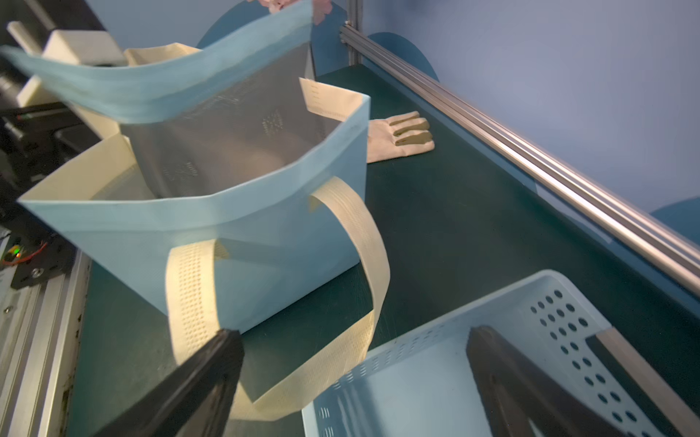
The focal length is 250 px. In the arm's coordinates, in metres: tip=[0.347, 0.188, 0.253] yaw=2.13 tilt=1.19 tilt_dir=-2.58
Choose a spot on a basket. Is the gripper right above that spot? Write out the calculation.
Basket: pixel (408, 396)
Spot straight below the gripper: (351, 407)
Offset right in the image ≈ 0.065 m
Offset up in the image ≈ 0.010 m
Image right, in the arm's axes = (cos(yaw), sin(yaw)) = (cos(2.13), sin(2.13)) = (-0.531, 0.848)
Image up, in the arm's axes = (-sin(yaw), cos(yaw)) = (-0.848, -0.531)
Move = offset right × image right + offset up × image up = 0.065 × (-0.531, 0.848) + 0.010 × (-0.848, -0.531) = (-0.043, 0.050) m
Target = tip + move = (0.347, 0.188) + (-0.043, 0.050) = (0.304, 0.238) m
Length of the move = √((-0.043)² + 0.050²) = 0.066 m
Lined up (within 0.02 m)? 0.066 ≥ 0.02, so no
